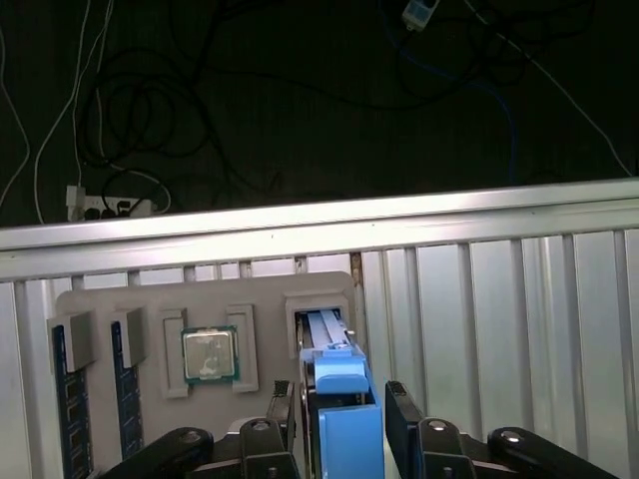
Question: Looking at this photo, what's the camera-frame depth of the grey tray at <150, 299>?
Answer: 272mm.

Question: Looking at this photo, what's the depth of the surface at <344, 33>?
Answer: 1104mm.

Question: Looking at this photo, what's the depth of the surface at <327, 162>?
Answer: 1113mm.

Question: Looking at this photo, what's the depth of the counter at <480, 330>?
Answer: 290mm.

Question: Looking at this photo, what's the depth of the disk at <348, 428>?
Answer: 127mm.

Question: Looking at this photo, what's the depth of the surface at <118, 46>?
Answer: 1091mm.

